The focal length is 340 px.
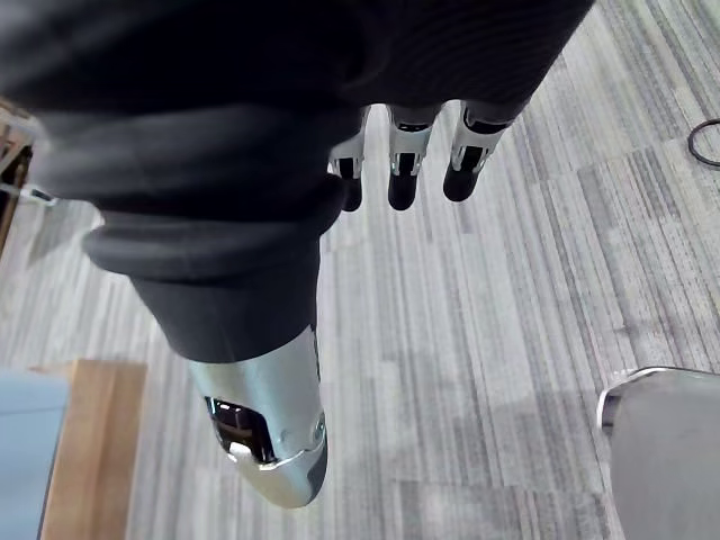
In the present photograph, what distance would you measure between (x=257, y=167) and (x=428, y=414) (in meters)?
0.600

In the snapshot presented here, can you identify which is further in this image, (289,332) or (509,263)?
(509,263)

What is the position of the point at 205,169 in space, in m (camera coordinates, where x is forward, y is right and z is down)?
(0.046, -0.019, -0.015)

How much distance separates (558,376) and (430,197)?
0.392m

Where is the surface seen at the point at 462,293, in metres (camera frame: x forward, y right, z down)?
(0.605, 0.199, 0.021)

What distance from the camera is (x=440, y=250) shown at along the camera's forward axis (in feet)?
2.132

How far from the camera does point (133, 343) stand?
117.8 centimetres

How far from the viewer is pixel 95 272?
1.518m

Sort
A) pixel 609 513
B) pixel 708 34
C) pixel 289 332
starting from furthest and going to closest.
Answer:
1. pixel 708 34
2. pixel 609 513
3. pixel 289 332

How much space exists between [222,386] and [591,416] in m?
0.556

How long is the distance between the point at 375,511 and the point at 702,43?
0.921 metres

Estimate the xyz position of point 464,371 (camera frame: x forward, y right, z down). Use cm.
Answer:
(56.6, 18.8, 15.0)

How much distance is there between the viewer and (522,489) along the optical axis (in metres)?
0.483

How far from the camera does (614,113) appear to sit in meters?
0.558

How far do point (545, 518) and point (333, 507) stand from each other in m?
0.348

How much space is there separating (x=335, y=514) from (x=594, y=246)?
62.6cm

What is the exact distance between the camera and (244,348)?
0.067 m

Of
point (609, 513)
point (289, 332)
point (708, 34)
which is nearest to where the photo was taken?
point (289, 332)

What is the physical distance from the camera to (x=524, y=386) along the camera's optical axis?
0.516m

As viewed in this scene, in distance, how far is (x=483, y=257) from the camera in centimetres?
60.4

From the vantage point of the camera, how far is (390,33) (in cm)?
4.6

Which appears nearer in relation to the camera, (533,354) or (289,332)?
(289,332)

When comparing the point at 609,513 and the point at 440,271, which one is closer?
the point at 609,513
